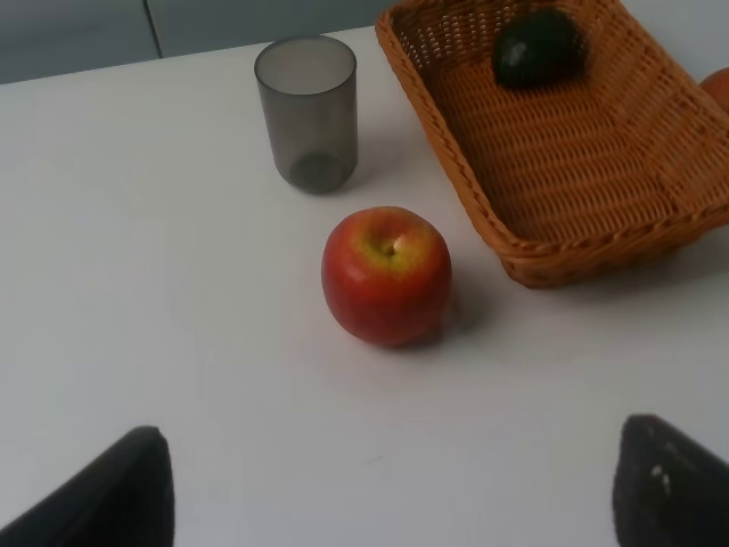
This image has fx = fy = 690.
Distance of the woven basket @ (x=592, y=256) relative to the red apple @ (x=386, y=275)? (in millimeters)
118 millimeters
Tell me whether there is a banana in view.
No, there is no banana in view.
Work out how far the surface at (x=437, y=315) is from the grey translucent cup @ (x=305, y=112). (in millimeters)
157 millimeters
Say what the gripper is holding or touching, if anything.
The gripper isn't holding or touching anything.
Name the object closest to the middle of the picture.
A red apple
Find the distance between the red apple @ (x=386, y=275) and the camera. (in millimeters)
376 millimeters
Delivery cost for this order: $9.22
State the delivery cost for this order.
$9.22
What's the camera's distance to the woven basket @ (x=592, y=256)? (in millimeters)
391 millimeters
